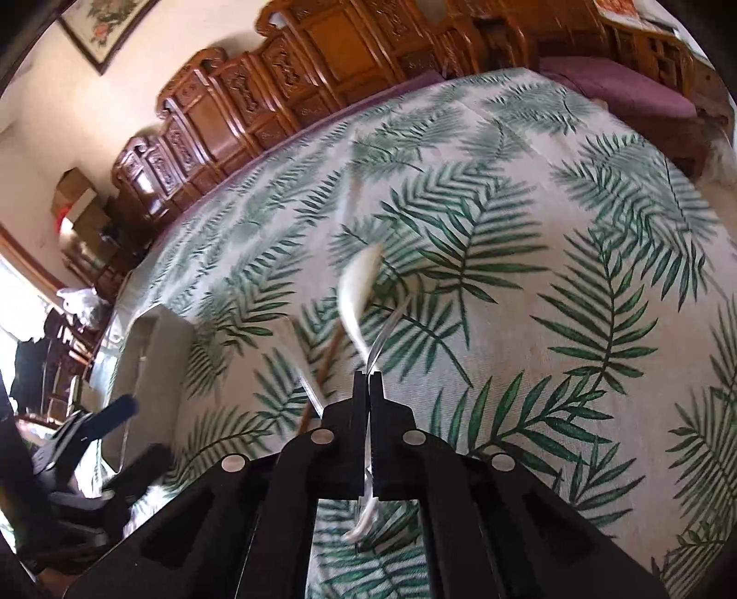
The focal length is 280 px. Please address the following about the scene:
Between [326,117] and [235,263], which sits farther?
[326,117]

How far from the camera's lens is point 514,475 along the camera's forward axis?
0.059 metres

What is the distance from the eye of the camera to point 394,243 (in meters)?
0.215

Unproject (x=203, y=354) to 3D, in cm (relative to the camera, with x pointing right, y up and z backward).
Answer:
(-17.2, -4.6, -26.2)

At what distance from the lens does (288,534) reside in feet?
0.142

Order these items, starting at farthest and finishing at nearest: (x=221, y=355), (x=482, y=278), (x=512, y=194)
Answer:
(x=221, y=355), (x=512, y=194), (x=482, y=278)

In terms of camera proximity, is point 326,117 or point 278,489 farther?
point 326,117

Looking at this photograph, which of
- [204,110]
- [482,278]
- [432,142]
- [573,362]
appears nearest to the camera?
[573,362]

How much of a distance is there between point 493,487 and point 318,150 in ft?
1.613

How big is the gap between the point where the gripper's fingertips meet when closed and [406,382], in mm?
33

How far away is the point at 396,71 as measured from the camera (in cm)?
78.2

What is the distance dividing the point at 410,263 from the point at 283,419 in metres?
0.140

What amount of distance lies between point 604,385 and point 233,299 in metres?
0.324

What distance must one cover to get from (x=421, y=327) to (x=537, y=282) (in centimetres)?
7.7

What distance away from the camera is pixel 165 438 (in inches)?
8.47

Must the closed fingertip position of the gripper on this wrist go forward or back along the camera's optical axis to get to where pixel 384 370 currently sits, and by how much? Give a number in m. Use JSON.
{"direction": "forward", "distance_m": 0.034}

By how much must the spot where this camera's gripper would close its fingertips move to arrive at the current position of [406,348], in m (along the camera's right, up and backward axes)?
(0.022, 0.015, -0.036)

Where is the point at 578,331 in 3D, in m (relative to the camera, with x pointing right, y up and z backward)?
(0.113, -0.011, -0.121)

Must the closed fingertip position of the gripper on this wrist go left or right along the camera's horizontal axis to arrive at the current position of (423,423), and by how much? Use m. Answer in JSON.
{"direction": "right", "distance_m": 0.028}

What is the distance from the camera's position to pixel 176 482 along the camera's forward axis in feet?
0.622

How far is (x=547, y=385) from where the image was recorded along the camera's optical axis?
4.60 inches

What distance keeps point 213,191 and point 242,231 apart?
1.055 m

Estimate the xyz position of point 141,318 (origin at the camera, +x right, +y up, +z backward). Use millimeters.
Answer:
(-307, -10, -297)

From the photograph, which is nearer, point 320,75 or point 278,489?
point 278,489

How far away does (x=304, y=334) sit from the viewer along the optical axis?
209 mm

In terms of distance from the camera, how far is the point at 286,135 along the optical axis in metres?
1.023

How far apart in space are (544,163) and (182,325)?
0.405 metres
